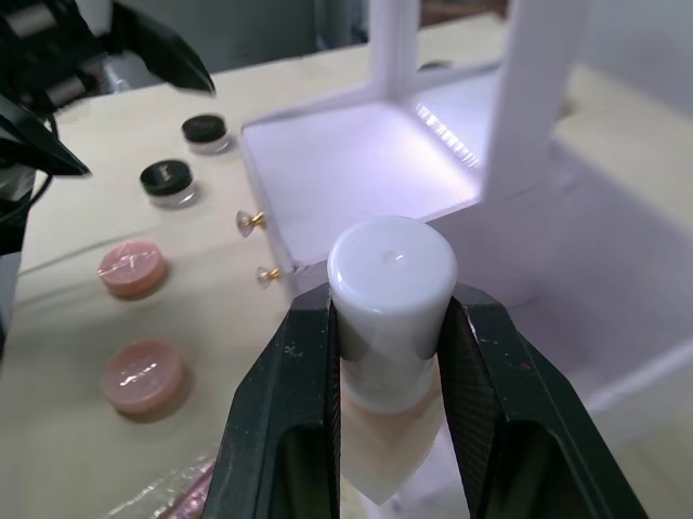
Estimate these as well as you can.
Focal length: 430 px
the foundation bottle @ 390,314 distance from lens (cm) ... 7.5
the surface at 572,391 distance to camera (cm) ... 6.2
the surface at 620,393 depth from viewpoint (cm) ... 16.3
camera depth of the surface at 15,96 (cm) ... 21.9
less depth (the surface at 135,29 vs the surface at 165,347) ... surface at 135,29
